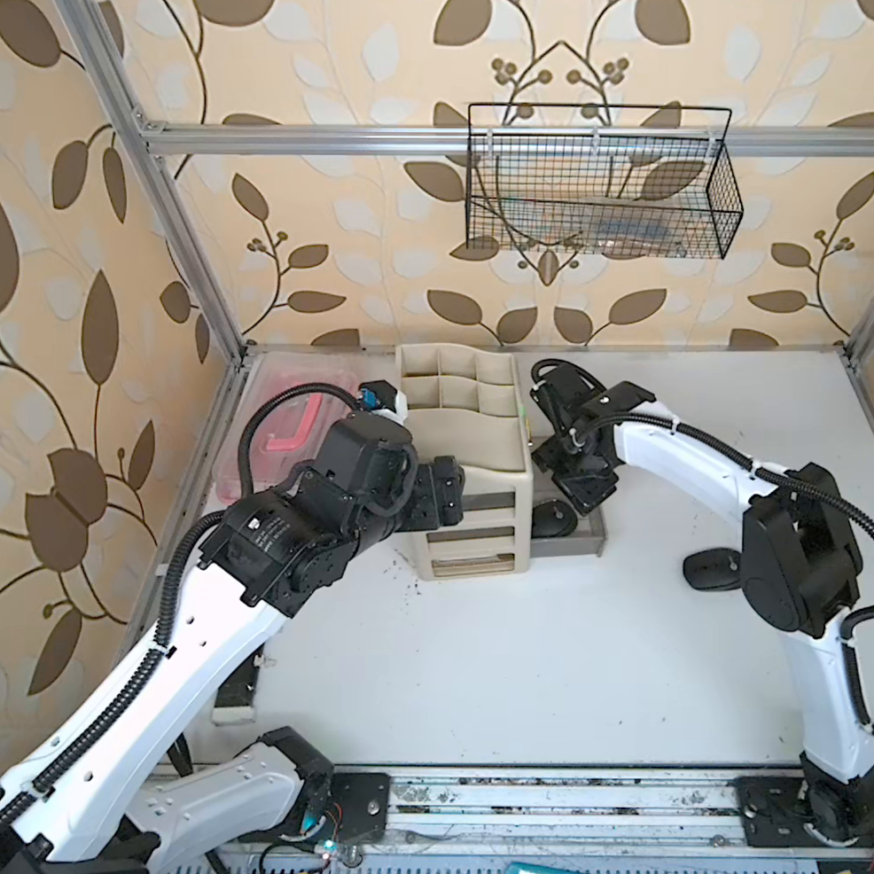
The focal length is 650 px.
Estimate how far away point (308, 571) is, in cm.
46.1
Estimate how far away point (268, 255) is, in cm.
112.1
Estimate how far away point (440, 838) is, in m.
0.734
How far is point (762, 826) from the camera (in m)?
0.734
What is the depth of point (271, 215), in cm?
105.6
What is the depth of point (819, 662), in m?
0.585
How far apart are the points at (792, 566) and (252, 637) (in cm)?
42.9
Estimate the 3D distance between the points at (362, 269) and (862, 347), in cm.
93.4
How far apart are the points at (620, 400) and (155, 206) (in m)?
0.786
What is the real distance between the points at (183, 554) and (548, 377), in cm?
45.6
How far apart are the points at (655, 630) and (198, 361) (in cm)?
89.4
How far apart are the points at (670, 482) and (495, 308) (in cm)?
63.4
